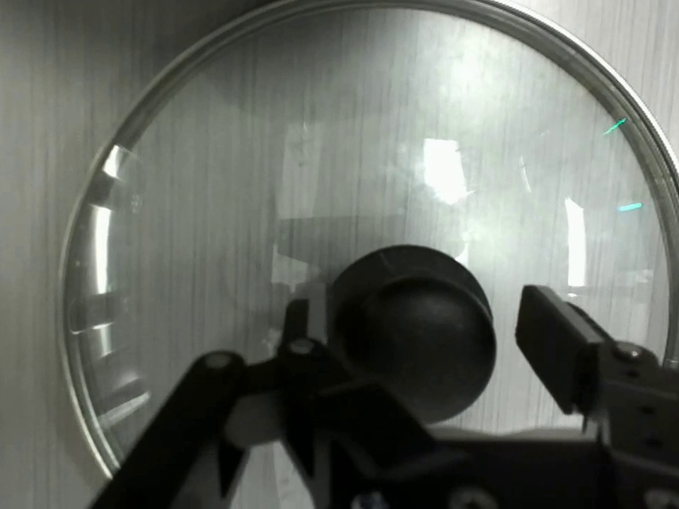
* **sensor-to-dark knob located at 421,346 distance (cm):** 16
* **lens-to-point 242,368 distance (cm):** 11
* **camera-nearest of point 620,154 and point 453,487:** point 453,487
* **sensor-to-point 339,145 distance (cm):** 21
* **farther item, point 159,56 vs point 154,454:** point 159,56
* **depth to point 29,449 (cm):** 21
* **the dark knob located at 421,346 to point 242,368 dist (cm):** 6
